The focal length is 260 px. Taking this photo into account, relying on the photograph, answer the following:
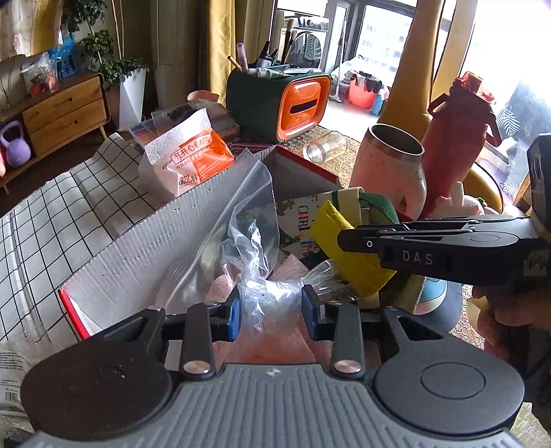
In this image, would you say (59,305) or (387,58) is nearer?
(59,305)

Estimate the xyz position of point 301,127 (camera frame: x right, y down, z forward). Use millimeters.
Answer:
(58, -209, 499)

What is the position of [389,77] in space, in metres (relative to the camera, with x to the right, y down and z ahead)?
(1.213, -1.586, 2.143)

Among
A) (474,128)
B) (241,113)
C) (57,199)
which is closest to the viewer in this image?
(474,128)

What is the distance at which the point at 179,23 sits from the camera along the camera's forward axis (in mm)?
1059

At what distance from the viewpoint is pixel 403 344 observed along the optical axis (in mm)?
64

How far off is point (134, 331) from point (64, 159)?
165.9 cm

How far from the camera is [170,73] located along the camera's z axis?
129.9cm

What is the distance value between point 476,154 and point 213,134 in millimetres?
414

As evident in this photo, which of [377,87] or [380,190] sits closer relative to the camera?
[380,190]

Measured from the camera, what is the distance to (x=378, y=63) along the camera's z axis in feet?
6.992

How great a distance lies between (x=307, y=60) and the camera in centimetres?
174.2

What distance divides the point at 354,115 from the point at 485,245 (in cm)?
229.7

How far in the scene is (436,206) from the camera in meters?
0.352

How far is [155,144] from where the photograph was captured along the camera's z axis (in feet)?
0.968

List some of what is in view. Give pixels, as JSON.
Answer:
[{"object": "crumpled clear plastic bag", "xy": [255, 241]}]

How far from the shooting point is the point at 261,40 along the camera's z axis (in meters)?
1.258

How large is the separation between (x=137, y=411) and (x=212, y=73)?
62.25 inches
